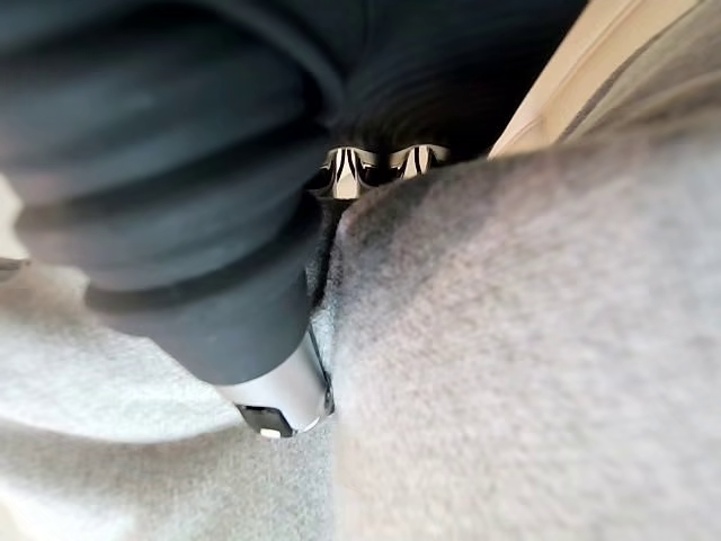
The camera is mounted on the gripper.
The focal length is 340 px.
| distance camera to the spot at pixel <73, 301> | 8.7 cm |
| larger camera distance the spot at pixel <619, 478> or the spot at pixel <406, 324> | the spot at pixel <406, 324> |
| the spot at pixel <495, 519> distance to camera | 4.8 cm |
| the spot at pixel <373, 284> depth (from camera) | 7.0 cm |
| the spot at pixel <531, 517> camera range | 4.5 cm |
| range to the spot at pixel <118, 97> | 3.4 cm |
